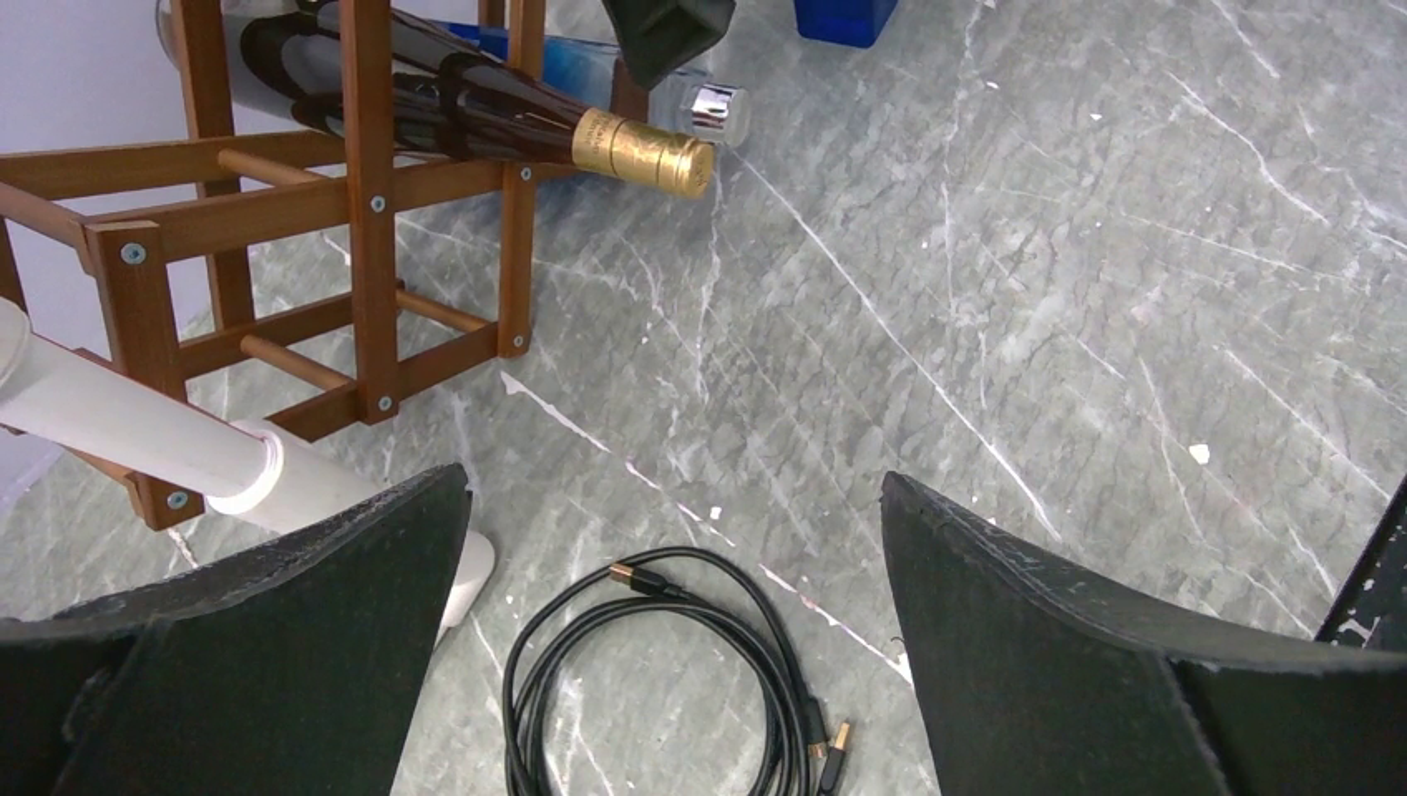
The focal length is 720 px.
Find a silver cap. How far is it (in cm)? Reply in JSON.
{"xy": [720, 108], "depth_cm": 40.2}
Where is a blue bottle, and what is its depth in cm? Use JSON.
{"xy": [856, 33], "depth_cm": 49.6}
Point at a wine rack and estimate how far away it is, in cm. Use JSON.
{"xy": [130, 241], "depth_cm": 24.8}
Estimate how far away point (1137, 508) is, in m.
0.346
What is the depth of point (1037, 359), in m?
0.386
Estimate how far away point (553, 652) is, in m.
0.380
